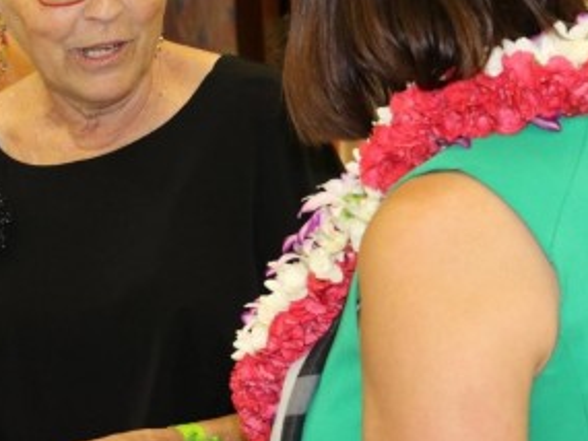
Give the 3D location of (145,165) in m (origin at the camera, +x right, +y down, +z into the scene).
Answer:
(-0.19, -0.07, 2.19)

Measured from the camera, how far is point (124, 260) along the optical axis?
2.14m

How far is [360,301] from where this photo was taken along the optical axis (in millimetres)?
1377

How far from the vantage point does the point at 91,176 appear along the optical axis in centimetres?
220

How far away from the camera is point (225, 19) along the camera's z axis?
613 cm

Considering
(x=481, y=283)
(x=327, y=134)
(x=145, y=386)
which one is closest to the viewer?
(x=481, y=283)

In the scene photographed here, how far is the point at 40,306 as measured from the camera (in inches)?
85.2

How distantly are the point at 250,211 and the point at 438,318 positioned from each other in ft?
2.94

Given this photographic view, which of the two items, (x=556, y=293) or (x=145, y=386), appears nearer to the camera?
(x=556, y=293)

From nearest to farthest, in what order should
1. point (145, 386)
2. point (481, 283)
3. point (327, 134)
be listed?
1. point (481, 283)
2. point (327, 134)
3. point (145, 386)

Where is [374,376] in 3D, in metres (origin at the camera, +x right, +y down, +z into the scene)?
(0.06, 0.12, 1.32)

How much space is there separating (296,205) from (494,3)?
75cm

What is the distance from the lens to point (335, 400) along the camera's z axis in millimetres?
1434

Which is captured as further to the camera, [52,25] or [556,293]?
[52,25]

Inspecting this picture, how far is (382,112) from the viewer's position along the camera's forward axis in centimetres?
149

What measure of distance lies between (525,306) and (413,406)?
4.5 inches

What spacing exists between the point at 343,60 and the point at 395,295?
0.27 metres

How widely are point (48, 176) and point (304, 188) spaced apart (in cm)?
34

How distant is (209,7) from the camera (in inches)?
247

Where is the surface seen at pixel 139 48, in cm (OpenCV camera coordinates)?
(-20, -22, 217)

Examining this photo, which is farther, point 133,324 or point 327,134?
point 133,324

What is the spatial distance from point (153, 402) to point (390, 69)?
78cm

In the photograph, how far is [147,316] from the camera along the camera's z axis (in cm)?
211
